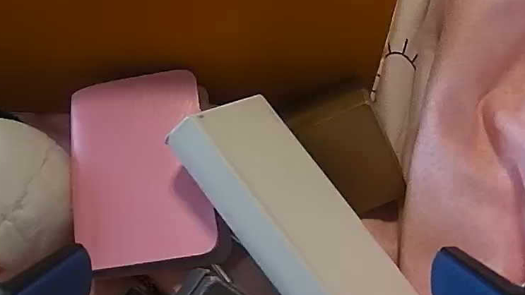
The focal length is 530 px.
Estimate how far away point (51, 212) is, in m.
0.235
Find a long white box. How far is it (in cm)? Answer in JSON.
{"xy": [307, 234], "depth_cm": 21.5}
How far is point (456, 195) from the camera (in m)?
0.248
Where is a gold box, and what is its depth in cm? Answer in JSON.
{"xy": [350, 142], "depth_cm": 26.7}
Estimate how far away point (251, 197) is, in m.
0.209
